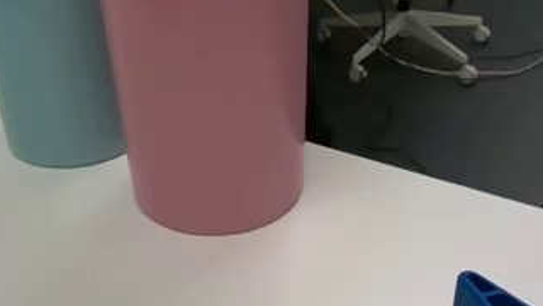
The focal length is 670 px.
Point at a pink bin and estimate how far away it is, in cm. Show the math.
Pixel: (211, 89)
Edges: (114, 71), (306, 71)
Size in pixels = 306 - 114 = 192 px
Physical size ~ 14.4 cm
Distance from the camera = focal length * physical size / size in pixels = 670 * 14.4 / 192 = 50.2 cm
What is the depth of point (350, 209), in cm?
54.7
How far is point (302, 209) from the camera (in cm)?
55.1
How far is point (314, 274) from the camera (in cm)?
48.4
